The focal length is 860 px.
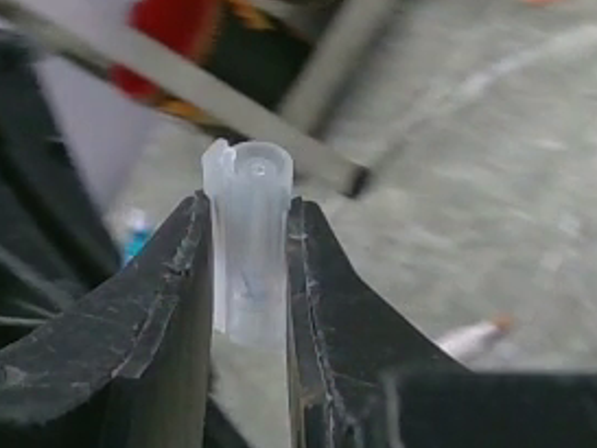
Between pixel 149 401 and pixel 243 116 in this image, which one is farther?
pixel 243 116

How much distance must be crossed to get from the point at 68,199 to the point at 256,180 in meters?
0.128

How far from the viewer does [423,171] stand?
1.736 feet

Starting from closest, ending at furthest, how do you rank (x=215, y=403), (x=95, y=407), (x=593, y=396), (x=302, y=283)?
1. (x=593, y=396)
2. (x=95, y=407)
3. (x=302, y=283)
4. (x=215, y=403)

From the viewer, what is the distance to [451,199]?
1.646ft

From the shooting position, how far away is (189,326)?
103mm

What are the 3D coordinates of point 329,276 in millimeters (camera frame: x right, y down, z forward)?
(4, 6, 106)

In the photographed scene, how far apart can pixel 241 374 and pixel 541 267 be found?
0.776ft

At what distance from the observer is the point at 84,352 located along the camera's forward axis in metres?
0.083

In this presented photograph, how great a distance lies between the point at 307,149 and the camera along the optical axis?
54.2 centimetres

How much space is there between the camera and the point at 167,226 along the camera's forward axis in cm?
12.8

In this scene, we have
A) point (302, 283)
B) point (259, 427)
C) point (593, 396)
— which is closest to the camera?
point (593, 396)

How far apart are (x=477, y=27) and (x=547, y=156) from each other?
0.394 feet

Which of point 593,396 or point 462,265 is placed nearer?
point 593,396

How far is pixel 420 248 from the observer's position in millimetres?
507

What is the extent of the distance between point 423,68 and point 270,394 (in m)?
0.233

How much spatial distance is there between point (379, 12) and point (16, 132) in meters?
0.387

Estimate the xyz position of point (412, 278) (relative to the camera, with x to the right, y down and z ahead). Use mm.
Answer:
(65, 30, 502)

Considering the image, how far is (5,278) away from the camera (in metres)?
0.261

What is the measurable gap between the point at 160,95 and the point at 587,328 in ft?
0.981

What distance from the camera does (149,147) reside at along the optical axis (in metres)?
0.844

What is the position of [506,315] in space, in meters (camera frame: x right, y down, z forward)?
(0.104, 0.045, 0.444)

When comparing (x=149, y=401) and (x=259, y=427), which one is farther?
(x=259, y=427)
